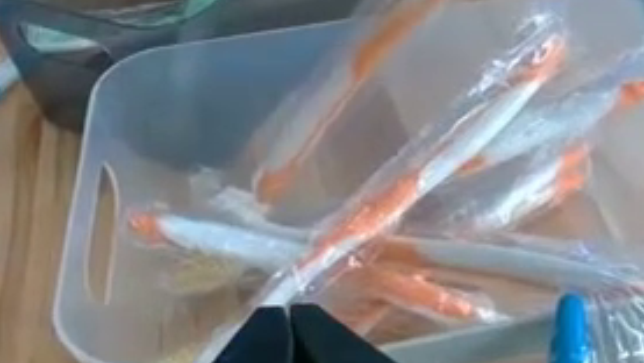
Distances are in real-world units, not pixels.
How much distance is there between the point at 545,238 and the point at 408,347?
13.4 cm

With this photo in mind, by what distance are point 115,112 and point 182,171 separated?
0.038 m

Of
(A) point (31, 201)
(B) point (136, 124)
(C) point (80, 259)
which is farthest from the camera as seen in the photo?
(A) point (31, 201)

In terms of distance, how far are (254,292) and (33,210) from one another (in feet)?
0.427

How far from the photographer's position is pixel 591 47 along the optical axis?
280mm

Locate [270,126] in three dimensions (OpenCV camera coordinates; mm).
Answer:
(-21, -21, 295)

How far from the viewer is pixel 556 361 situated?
6.58 inches

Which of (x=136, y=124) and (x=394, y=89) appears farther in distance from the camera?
(x=394, y=89)

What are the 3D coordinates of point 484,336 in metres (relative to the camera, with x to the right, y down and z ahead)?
(0.037, 0.036, 0.179)

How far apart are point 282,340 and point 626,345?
0.366 ft

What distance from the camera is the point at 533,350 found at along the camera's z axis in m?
0.181

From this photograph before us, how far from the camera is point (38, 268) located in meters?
0.307

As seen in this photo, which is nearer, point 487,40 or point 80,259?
point 80,259

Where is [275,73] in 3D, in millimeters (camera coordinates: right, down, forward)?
(-18, -41, 285)

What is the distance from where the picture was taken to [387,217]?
0.245 metres

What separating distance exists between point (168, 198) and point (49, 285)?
69 mm

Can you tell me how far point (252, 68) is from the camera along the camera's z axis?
0.282 m

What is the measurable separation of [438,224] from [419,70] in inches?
2.50

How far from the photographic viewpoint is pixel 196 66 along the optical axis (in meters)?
0.277

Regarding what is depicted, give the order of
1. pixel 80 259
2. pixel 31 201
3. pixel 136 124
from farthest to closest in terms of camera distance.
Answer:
1. pixel 31 201
2. pixel 136 124
3. pixel 80 259

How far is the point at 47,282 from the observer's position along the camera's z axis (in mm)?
301

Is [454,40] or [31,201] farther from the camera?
[31,201]

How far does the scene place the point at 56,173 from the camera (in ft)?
1.153
